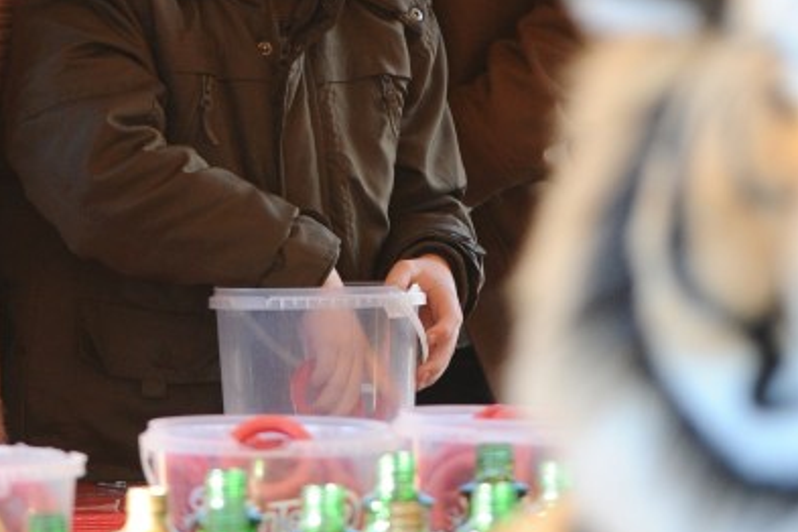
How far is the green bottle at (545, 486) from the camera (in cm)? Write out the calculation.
Edge pixels: (551, 458), (541, 508)
Real span ≈ 3.2 cm
Span in pixels = √((551 - 541)² + (508 - 458)²) = 51 px
Focal length ≈ 7740 px
Depth = focal length · real span / span in pixels = 7740 · 3.2 / 51 = 485.6 cm
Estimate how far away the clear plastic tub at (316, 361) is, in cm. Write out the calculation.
Edge pixels: (218, 350), (423, 350)
Real span ≈ 14.4 cm
Span in pixels = 423 - 218 = 205 px
Depth = focal length · real span / span in pixels = 7740 · 14.4 / 205 = 543.7 cm
